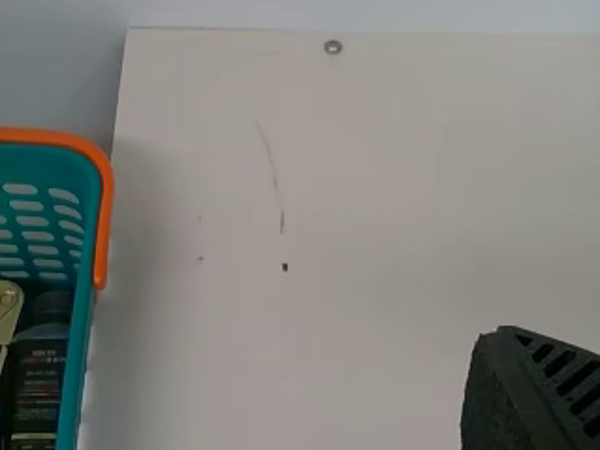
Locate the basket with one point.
x=70, y=411
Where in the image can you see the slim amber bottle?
Not in view.
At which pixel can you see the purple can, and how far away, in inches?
No purple can in view.
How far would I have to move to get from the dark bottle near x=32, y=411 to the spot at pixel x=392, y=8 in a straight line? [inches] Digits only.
16.5
